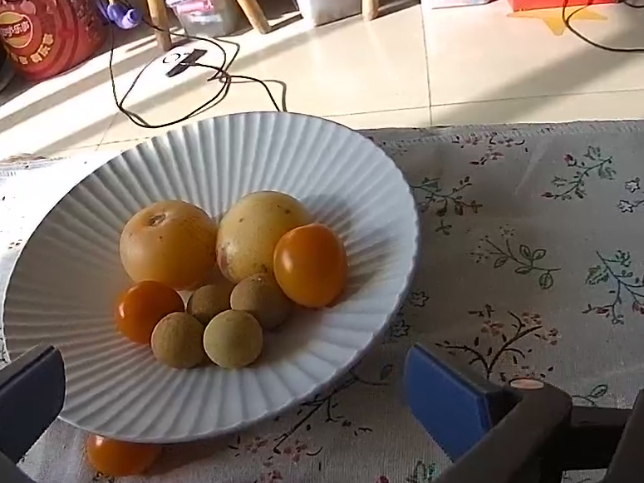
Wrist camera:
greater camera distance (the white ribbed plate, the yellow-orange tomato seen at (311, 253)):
the white ribbed plate
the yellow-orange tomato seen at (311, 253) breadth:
31 mm
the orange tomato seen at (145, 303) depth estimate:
279 mm
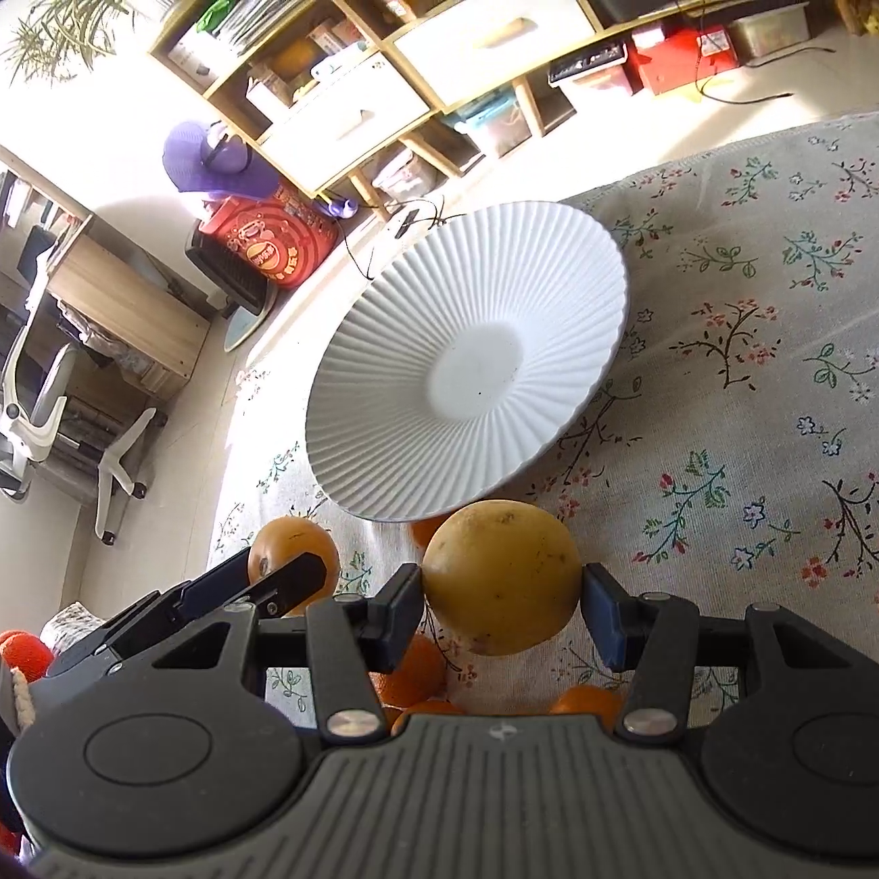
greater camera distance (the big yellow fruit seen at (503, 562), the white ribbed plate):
the white ribbed plate
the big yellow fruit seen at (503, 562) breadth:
45 mm
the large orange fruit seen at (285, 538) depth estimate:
217 mm
